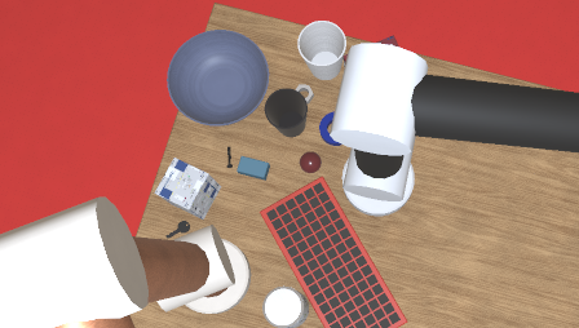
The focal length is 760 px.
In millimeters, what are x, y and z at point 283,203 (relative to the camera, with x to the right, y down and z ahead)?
(-9, 70, 1379)

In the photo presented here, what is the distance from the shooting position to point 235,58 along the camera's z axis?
1451 millimetres

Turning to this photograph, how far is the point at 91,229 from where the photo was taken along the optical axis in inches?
23.89

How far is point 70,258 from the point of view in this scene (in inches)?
23.66

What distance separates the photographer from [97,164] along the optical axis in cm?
215.7

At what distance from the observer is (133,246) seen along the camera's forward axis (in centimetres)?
68.8

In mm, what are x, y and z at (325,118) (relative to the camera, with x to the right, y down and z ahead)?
(65, -84, 1400)

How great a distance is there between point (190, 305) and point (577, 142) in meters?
0.729

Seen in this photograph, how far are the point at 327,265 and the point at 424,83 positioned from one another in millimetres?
546

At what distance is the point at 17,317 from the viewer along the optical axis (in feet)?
1.977

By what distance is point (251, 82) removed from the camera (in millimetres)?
1441

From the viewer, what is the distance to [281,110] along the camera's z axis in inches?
55.35

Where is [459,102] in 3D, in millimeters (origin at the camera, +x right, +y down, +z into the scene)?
(198, -72, 875)

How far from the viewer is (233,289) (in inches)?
52.51
